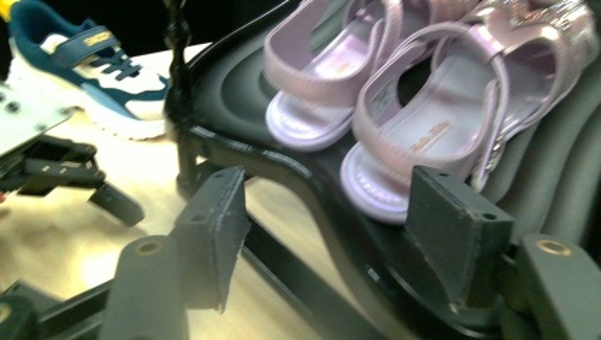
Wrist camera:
<question>Compare the depth of the spot at pixel (336, 170) and the spot at pixel (298, 292); which is closer to the camera? Use a full sentence.</question>
<answer>Of the two, the spot at pixel (336, 170) and the spot at pixel (298, 292), the one nearest the camera is the spot at pixel (336, 170).</answer>
<question>Pick the farther one: the spot at pixel (237, 55) or the spot at pixel (343, 43). Use a full sentence.</question>
<answer>Between the spot at pixel (237, 55) and the spot at pixel (343, 43), the more distant from the lens is the spot at pixel (237, 55).</answer>
<question>From the viewpoint of this shot, is the spot at pixel (370, 310) under 60 millimeters away? (Y/N)</question>
<answer>N</answer>
<question>Checking: how far is the spot at pixel (430, 310) from my camera right now? Answer in millimeters. A rough figure will do. Use a full sentence.</question>
<answer>The z-distance from the camera to the spot at pixel (430, 310) is 124 millimeters.</answer>
<question>i need the depth for the spot at pixel (257, 278)
Answer in millimeters. A rough figure will do. Use a full sentence.</question>
<answer>The z-distance from the camera to the spot at pixel (257, 278) is 239 millimeters.</answer>
<question>I'm wondering how far the spot at pixel (343, 43) is from the spot at pixel (257, 278). Answer in millimeters. A rough figure will do. Use a full sentence.</question>
<answer>The segment joining the spot at pixel (257, 278) and the spot at pixel (343, 43) has a length of 186 millimeters.</answer>
<question>For the log: distance between the spot at pixel (430, 310) and the spot at pixel (370, 310)? Answer in millimeters. A rough figure will do. Use a full sentence.</question>
<answer>The vector from the spot at pixel (430, 310) to the spot at pixel (370, 310) has a length of 25 millimeters.</answer>
